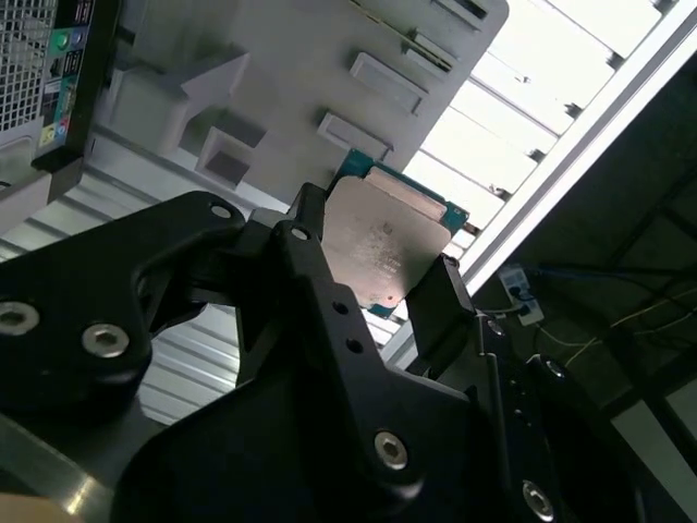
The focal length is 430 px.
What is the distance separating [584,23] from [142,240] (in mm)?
330

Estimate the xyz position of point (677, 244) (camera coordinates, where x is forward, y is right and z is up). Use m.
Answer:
(1.231, 0.957, 0.042)

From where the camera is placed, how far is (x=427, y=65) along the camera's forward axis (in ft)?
0.927

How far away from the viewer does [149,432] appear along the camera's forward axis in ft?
0.198

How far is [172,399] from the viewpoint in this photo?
1.694ft

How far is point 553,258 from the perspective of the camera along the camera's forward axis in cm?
131.7

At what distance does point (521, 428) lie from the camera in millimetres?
80

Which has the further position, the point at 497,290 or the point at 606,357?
the point at 606,357

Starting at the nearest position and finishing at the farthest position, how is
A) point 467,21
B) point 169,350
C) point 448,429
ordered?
point 448,429, point 467,21, point 169,350

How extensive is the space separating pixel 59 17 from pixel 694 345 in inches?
72.09

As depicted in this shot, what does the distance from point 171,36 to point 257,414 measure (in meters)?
0.317

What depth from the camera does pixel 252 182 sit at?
357 millimetres

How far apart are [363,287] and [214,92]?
0.186 m

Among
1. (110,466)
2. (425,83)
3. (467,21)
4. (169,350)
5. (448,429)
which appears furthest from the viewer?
(169,350)

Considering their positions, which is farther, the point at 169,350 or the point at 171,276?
the point at 169,350

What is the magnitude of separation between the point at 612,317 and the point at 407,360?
1.223 m

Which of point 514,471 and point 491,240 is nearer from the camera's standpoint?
point 514,471

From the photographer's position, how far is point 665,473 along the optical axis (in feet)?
4.606

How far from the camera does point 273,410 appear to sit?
68mm

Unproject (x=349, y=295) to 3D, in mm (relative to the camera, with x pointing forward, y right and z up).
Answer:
(91, 0, -8)

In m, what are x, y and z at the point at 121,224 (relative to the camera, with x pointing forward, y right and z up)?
(0.083, -0.044, 0.007)

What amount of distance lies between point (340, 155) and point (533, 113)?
0.492ft

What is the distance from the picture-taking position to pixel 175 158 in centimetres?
35.5
